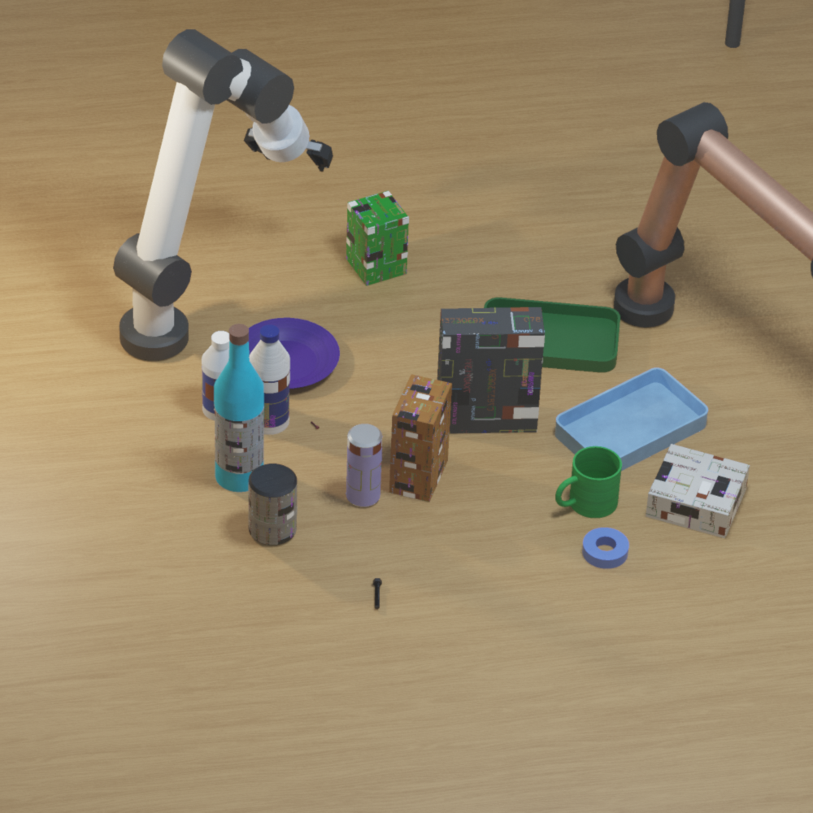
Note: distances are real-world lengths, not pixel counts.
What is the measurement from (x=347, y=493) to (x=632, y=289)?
0.651 meters

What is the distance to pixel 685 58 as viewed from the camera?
6034mm

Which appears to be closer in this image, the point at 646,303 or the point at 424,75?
the point at 646,303

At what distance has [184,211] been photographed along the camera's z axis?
5249 millimetres

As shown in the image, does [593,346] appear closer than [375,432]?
No

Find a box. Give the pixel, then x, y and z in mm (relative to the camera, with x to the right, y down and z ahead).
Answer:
(377,237), at (-48, -278, 5476)

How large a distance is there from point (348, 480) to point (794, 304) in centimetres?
89.0

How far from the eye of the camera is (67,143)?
5795 millimetres

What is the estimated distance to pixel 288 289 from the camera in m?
5.525

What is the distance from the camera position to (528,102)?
19.435ft

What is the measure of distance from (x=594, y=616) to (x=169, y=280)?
889 mm

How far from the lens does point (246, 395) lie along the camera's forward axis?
5036 mm

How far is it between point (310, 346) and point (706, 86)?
1.012 metres

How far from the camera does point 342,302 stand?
5.504m

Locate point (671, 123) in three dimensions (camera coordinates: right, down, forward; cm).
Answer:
(41.2, -44.0, 516.0)

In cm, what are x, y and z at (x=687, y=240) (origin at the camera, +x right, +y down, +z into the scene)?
(47.8, -28.3, 565.2)

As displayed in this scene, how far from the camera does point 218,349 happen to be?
5.203 m

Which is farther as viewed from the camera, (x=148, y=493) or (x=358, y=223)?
(x=358, y=223)
